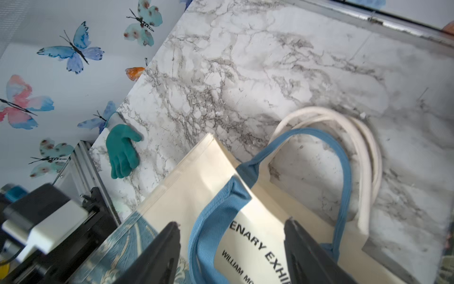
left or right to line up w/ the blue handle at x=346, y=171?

Right

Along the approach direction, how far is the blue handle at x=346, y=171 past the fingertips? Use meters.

0.163 meters

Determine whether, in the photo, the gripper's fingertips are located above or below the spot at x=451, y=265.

Above

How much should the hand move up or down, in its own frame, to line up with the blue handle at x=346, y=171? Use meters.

0.078 meters down

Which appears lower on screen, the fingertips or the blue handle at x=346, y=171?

The fingertips

